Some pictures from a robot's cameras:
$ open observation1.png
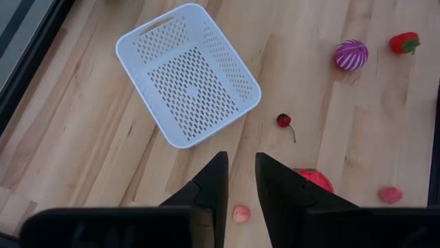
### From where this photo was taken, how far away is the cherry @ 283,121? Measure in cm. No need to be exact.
The cherry @ 283,121 sits about 38cm away.

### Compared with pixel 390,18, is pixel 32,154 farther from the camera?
no

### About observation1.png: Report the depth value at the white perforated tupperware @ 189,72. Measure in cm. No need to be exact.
About 40cm from the camera.

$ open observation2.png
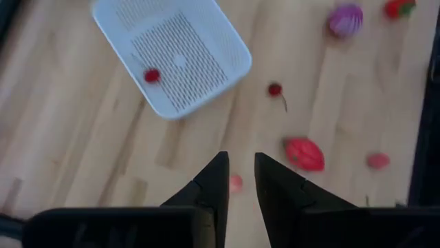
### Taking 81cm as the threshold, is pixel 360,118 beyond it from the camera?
no

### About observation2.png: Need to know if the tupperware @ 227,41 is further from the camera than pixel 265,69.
no

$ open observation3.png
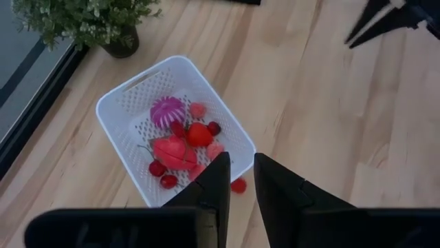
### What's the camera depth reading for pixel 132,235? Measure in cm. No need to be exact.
4cm or so.

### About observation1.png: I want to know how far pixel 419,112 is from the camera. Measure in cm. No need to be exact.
Its depth is about 41cm.

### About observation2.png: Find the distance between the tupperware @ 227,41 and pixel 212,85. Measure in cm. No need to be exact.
About 8cm apart.

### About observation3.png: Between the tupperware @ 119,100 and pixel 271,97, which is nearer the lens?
The nearer one is the tupperware @ 119,100.

